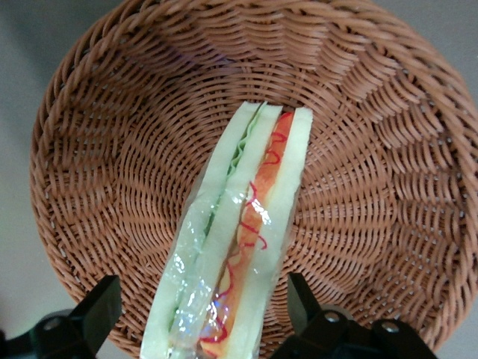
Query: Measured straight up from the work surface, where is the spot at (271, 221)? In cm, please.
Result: 8.4 centimetres.
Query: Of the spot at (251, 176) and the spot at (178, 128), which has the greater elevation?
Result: The spot at (251, 176).
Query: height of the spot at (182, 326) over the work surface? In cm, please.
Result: 12.4 centimetres.
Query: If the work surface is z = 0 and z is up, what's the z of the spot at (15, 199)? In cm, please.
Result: 0.0 centimetres.
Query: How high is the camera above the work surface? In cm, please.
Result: 21.5 centimetres.
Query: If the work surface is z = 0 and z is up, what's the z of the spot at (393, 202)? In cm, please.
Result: 1.7 centimetres.
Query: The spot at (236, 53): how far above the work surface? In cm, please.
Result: 2.0 centimetres.
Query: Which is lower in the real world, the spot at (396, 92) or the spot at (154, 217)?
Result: The spot at (154, 217).
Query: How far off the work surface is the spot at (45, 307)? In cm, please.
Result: 0.0 centimetres.
